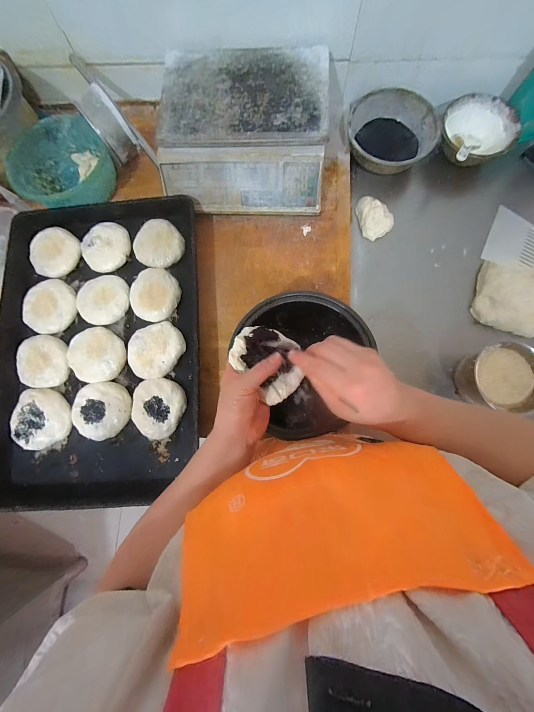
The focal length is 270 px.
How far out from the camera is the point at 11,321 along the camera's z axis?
0.593 metres

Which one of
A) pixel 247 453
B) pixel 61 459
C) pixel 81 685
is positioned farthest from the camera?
pixel 61 459

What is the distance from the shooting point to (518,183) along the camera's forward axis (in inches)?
25.38

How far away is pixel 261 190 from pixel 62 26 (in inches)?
21.43

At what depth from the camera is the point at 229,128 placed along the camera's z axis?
52.6 centimetres

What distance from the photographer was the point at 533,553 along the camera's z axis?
17.1cm

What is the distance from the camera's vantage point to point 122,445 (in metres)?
0.538

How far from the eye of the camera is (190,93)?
54.4 cm

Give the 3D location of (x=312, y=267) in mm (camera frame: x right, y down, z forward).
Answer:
(101, -194, 590)

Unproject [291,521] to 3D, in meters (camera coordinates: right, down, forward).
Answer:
(0.019, 0.129, 0.211)

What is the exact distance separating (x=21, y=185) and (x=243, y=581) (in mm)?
887

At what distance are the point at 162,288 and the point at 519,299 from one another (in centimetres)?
72.6

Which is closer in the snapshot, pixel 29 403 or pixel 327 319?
pixel 327 319

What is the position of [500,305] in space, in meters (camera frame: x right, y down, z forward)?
(0.478, -0.103, 0.552)

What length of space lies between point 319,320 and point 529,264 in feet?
1.583

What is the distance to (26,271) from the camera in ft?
2.019

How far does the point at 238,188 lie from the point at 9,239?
1.709ft

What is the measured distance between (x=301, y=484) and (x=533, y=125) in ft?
2.967

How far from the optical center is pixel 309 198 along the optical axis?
56.6 centimetres

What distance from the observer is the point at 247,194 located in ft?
1.866

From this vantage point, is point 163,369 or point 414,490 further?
point 163,369

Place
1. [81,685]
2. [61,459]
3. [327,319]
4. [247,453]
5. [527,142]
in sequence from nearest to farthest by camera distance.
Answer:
[81,685] → [247,453] → [327,319] → [61,459] → [527,142]
